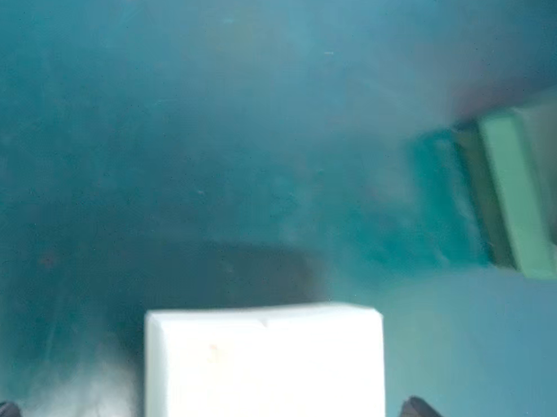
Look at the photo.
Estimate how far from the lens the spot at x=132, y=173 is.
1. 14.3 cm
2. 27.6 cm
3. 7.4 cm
1
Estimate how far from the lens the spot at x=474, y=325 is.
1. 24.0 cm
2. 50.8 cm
1
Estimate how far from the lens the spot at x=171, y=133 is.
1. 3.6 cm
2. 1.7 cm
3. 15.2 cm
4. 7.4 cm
3
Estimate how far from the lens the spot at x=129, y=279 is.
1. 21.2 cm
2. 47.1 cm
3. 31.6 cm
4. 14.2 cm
4
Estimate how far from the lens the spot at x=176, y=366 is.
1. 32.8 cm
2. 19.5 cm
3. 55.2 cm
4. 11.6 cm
4
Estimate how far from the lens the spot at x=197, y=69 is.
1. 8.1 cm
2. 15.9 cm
2
